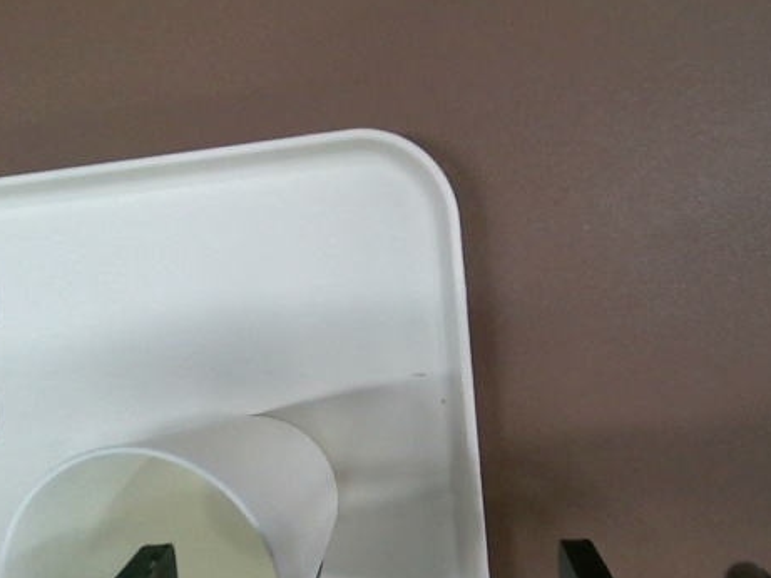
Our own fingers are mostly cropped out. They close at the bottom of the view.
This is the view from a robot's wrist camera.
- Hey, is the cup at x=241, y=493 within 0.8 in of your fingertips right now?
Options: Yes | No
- No
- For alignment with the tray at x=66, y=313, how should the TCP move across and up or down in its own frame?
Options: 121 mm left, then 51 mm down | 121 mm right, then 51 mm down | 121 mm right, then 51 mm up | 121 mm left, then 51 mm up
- 121 mm left, then 51 mm up
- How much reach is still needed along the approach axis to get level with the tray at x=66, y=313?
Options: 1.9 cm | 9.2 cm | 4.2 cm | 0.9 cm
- 9.2 cm
